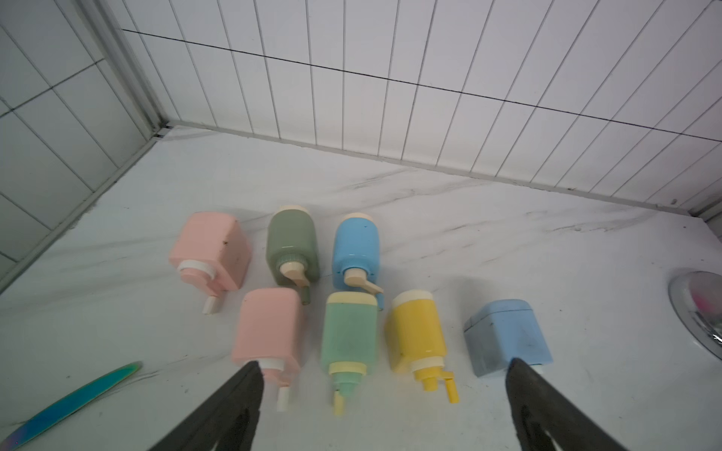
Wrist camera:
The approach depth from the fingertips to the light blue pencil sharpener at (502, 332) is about 12.2 cm.
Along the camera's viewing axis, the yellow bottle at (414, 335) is 24.4 cm out.
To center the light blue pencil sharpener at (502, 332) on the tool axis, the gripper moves 13.0 cm to the right and 11.8 cm down.
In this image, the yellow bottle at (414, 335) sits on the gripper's right.
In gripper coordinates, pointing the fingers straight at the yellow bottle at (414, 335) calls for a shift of 3.9 cm to the right and 10.9 cm down.
